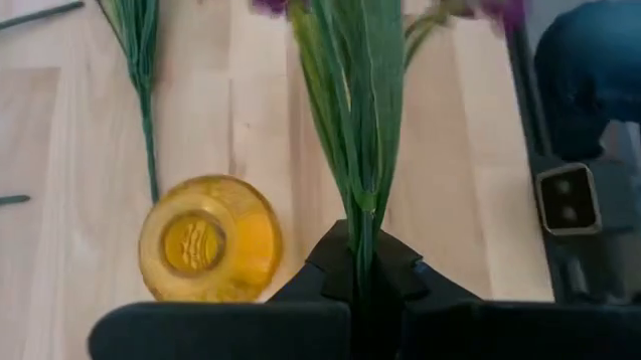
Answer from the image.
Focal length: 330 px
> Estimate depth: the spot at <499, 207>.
Maybe 24.2 cm.
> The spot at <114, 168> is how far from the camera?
It's about 25.0 cm away.
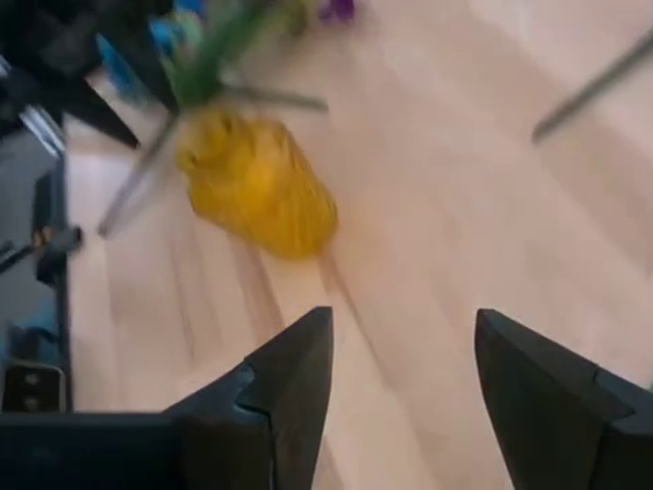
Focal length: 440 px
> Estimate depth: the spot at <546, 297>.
Maybe 22.1 cm.
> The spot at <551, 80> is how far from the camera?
It's about 27.5 cm away.
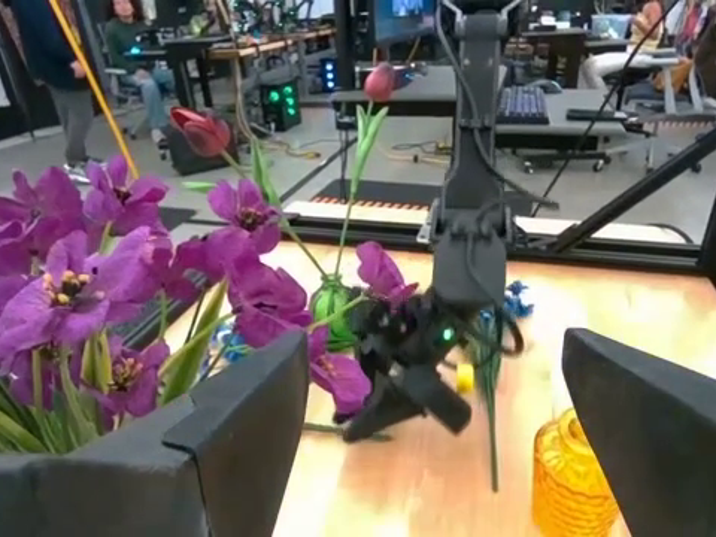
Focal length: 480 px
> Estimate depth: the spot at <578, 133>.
Maybe 123.9 cm.
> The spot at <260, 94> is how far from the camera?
It's about 495.8 cm away.
